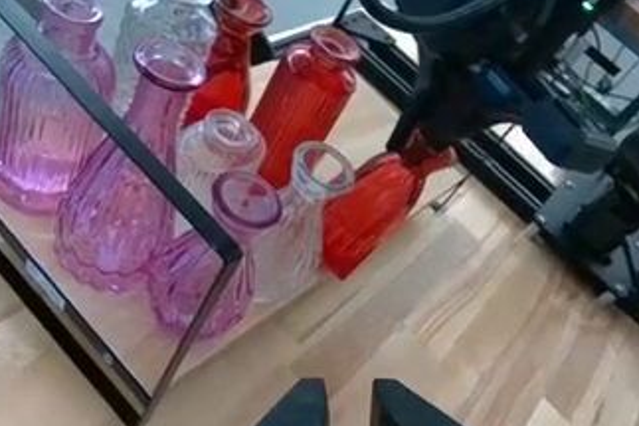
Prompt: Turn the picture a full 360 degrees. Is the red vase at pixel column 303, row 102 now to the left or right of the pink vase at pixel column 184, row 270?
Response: right

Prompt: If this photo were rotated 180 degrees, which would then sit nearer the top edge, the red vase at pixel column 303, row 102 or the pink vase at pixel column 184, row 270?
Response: the pink vase

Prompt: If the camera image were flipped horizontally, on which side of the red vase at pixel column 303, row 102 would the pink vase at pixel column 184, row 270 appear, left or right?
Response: right

